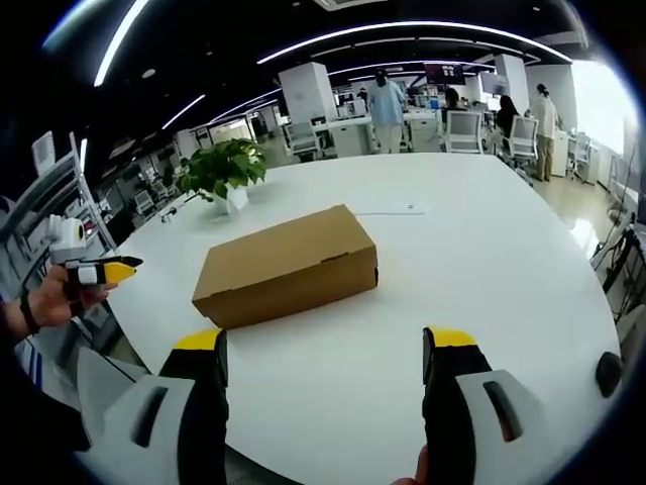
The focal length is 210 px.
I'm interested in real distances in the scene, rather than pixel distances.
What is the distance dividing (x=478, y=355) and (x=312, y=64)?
5850mm

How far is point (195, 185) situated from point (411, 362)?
822 millimetres

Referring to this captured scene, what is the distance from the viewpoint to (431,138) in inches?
92.74

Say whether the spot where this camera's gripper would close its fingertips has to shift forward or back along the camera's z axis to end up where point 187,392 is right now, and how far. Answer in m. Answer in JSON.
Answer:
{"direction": "back", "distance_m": 0.082}

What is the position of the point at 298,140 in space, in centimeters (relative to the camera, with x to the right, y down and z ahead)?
(-41.2, -158.5, 317.4)

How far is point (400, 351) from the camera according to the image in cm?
24.2

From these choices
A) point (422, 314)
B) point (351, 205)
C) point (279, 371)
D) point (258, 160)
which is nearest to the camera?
point (279, 371)

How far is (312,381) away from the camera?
0.773ft

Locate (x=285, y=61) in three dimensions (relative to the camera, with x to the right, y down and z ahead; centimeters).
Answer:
(-94.4, -434.7, 379.1)

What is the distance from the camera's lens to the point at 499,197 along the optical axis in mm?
463

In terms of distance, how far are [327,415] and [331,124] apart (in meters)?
3.529

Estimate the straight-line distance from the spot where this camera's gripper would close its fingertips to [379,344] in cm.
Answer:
17.3

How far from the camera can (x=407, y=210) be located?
51.9cm

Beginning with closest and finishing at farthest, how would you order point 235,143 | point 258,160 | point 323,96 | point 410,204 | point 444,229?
point 444,229 → point 410,204 → point 235,143 → point 258,160 → point 323,96

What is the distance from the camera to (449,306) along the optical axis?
27.2cm

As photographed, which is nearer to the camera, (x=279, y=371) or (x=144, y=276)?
(x=279, y=371)

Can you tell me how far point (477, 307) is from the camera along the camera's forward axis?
0.251m

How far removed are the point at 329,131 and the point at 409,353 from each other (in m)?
3.483

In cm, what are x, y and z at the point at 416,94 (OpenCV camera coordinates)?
(240.2, -374.6, 420.1)

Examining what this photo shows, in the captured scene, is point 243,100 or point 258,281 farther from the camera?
point 243,100

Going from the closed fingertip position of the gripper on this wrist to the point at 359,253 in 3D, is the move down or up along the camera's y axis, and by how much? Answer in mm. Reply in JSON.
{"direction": "up", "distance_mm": 35}

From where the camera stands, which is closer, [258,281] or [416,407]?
[416,407]

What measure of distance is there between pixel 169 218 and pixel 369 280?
50.10 inches

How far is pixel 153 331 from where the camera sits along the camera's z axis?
35.0cm

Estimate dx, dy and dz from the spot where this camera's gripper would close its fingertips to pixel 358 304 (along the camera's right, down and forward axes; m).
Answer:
(0.045, 0.050, 0.199)

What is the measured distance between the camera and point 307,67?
4.042m

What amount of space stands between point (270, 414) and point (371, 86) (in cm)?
298.9
